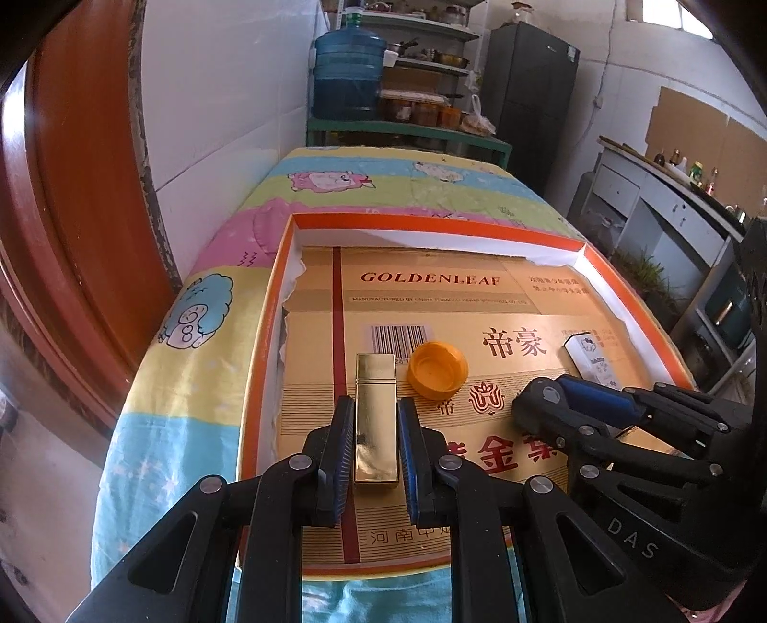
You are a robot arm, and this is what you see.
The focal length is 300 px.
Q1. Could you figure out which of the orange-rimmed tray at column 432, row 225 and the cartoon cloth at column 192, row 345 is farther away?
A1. the orange-rimmed tray

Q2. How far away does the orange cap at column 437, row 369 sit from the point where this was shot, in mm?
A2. 150 mm

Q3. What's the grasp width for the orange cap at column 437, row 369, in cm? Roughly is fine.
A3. 3 cm

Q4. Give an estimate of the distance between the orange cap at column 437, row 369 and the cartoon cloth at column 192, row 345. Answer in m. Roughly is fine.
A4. 0.15 m

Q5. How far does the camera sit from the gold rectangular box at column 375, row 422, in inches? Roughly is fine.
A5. 5 in

